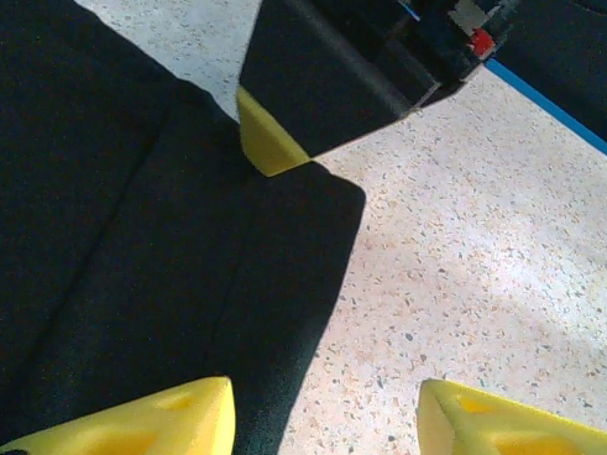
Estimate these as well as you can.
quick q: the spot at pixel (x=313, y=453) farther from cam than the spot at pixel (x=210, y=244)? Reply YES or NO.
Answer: NO
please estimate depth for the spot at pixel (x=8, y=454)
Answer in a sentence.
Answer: That's 0.064 m.
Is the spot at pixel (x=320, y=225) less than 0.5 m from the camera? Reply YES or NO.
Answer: YES
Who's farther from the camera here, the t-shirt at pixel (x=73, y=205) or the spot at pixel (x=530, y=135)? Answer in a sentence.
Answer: The spot at pixel (x=530, y=135) sits farther back.
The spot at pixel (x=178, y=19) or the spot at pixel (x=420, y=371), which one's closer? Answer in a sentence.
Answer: That would be the spot at pixel (x=420, y=371).
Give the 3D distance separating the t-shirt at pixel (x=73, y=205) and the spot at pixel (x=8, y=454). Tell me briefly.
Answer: Around 0.127 m.
